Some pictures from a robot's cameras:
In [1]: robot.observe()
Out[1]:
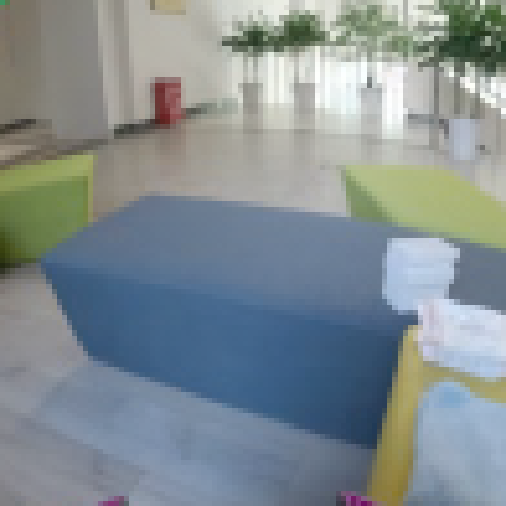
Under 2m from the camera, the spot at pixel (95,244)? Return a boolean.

true

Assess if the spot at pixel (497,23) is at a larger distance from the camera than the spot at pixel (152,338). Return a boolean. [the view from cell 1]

true

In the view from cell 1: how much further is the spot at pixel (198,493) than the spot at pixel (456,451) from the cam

approx. 0.44m

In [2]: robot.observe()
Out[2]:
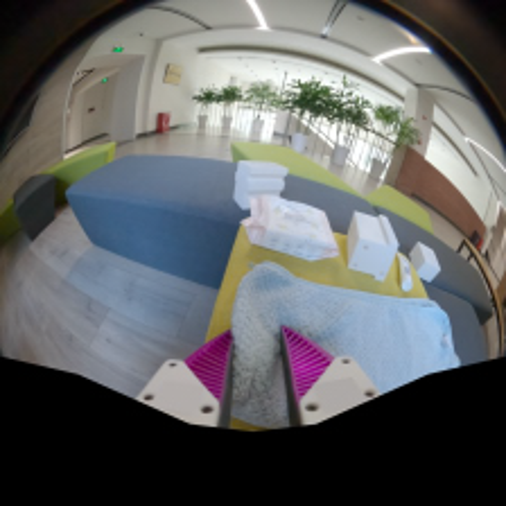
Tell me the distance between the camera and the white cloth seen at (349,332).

approx. 0.19m

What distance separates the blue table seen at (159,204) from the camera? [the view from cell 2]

approx. 0.48m

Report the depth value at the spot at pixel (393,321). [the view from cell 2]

approx. 0.21m

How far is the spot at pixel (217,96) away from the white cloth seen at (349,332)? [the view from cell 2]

approx. 6.57m

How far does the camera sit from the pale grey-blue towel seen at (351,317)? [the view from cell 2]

approx. 0.21m

